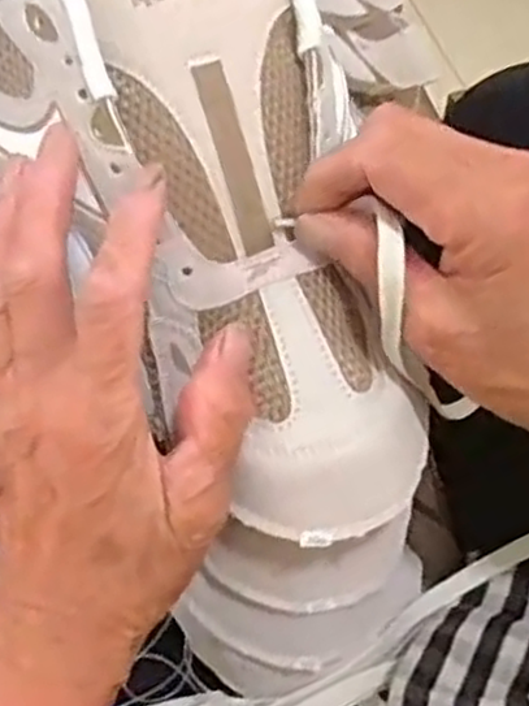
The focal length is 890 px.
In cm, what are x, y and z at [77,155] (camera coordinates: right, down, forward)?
(-6.0, -6.3, 27.7)

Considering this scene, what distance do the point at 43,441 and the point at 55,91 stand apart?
0.111 metres

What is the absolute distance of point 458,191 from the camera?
0.255 metres

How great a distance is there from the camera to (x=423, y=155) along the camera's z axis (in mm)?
259

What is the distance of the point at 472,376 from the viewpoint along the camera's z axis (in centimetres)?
27.4

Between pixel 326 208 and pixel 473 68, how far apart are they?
93.9 cm

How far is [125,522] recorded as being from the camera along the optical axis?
0.872ft

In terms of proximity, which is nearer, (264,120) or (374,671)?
(264,120)

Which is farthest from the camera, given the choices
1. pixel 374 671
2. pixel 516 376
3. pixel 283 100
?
pixel 374 671

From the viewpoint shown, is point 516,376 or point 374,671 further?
point 374,671

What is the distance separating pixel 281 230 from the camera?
0.297 metres

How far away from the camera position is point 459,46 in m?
1.159

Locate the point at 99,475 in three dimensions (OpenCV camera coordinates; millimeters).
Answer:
(-48, 35, 263)

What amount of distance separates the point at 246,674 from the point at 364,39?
0.365 meters

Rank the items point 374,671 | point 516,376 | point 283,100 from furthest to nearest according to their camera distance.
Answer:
point 374,671
point 283,100
point 516,376

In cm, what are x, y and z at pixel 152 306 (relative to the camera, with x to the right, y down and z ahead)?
(-3.8, -1.6, 29.8)

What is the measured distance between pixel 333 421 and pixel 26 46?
0.156 m

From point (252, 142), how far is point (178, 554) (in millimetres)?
133

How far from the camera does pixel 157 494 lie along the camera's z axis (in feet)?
0.877

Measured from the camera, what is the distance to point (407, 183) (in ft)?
0.852

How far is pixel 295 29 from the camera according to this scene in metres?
0.301

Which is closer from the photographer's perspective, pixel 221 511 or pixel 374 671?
pixel 221 511

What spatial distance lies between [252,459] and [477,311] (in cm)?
8.4
